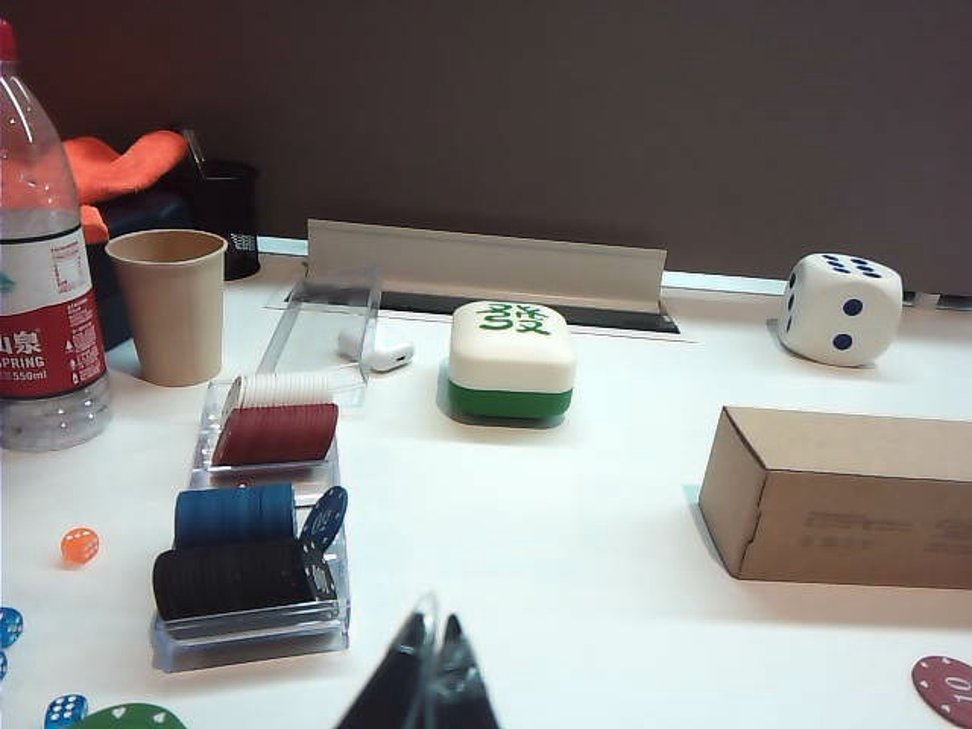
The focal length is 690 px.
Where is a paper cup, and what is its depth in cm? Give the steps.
Pixel: (169, 304)
Edge pixels: (166, 230), (166, 386)
Apparent size = 386 - 230 = 156 px
Physical size: about 10.9 cm
Depth = focal length * physical size / apparent size = 690 * 10.9 / 156 = 48.2 cm
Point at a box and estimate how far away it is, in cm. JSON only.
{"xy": [851, 492], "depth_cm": 33.8}
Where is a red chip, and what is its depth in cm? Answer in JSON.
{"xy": [949, 688], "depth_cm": 30.3}
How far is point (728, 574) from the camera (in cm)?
35.9
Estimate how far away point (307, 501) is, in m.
0.376
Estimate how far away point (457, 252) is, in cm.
71.1
